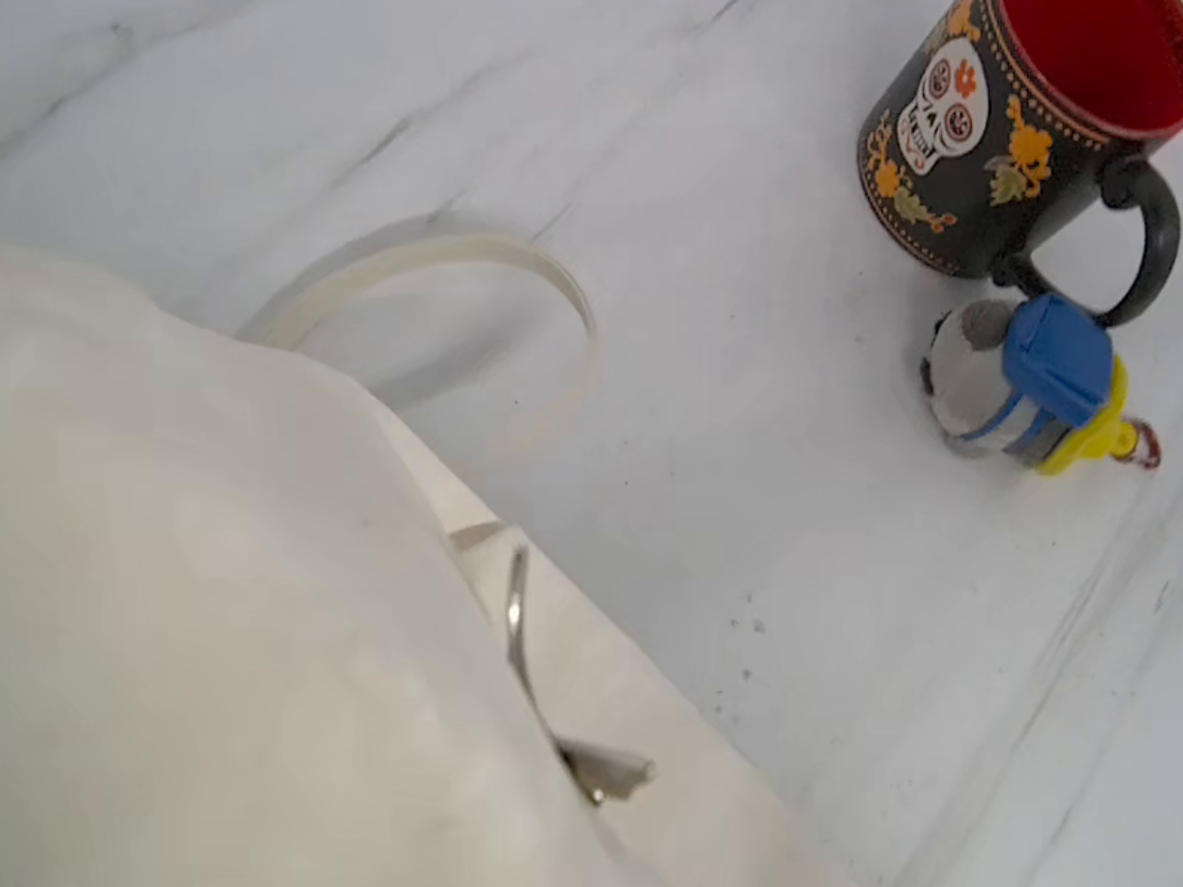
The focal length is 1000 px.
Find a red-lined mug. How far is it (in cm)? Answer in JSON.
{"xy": [1091, 36], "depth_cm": 44.0}
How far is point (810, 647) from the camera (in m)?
0.393
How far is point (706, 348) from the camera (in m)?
0.418
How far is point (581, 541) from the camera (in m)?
0.374
